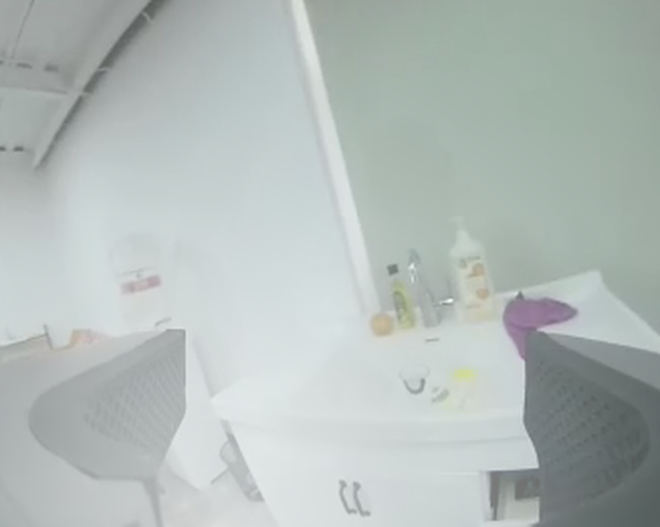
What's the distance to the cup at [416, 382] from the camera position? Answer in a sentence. The distance from the camera to the cup at [416, 382] is 77.3 centimetres.
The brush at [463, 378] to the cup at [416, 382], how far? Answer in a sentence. The distance separating the brush at [463, 378] and the cup at [416, 382] is roughly 15.1 centimetres.
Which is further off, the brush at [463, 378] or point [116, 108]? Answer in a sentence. Between the brush at [463, 378] and point [116, 108], the object deeper in the scene is point [116, 108].
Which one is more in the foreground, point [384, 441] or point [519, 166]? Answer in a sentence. Out of point [384, 441] and point [519, 166], closest to the camera is point [384, 441].
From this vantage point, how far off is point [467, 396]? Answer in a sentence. Point [467, 396] has a depth from the camera of 76.7 centimetres.
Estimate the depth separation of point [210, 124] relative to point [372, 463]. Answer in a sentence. Subtracting the depth of point [372, 463] from that of point [210, 124] gives 61.0 centimetres.
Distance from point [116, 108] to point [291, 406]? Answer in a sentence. The 3D distance between point [291, 406] and point [116, 108] comes to 210.3 centimetres.
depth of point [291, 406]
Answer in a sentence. Point [291, 406] appears at a camera distance of 77.8 centimetres.
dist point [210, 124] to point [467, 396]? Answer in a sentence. Measured point to point, point [210, 124] and point [467, 396] are 142.3 centimetres apart.
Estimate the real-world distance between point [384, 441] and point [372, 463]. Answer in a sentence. The vector from point [384, 441] to point [372, 463] has a length of 8.6 centimetres.
